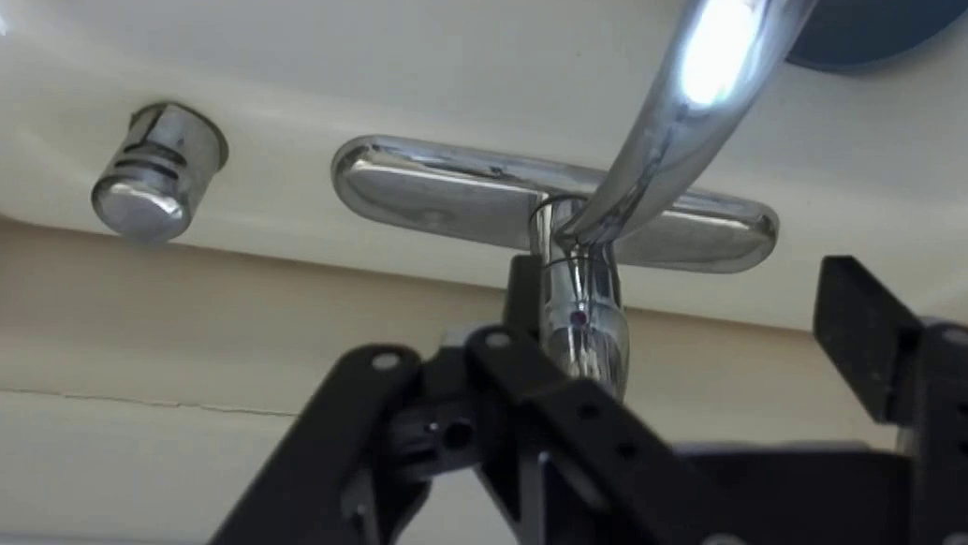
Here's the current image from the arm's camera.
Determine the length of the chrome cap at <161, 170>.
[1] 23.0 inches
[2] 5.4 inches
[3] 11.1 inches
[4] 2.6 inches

[4] 2.6 inches

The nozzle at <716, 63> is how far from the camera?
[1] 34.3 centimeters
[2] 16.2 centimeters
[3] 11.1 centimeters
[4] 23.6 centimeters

[2] 16.2 centimeters

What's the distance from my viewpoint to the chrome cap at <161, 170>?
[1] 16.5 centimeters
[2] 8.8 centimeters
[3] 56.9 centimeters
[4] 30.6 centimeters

[4] 30.6 centimeters

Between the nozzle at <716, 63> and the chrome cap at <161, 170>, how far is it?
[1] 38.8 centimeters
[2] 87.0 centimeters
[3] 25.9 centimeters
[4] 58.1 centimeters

[3] 25.9 centimeters

